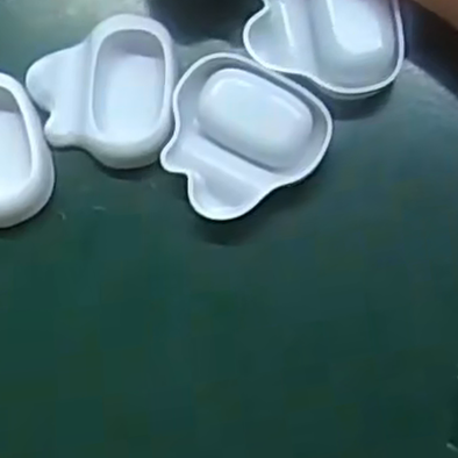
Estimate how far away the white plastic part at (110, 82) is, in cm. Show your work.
Opposite edges: (114, 15), (114, 169)
True size ≈ 6.3 cm
Size in pixels = 169 − 15 = 154 px
Focal length ≈ 820 px
Distance from the camera = focal length × true size / size in pixels = 820 × 6.3 / 154 = 33.5 cm
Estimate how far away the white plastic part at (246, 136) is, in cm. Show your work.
Opposite edges: (165, 144), (329, 144)
True size ≈ 6.6 cm
Size in pixels = 329 − 165 = 164 px
Distance from the camera = focal length × true size / size in pixels = 820 × 6.6 / 164 = 33.0 cm
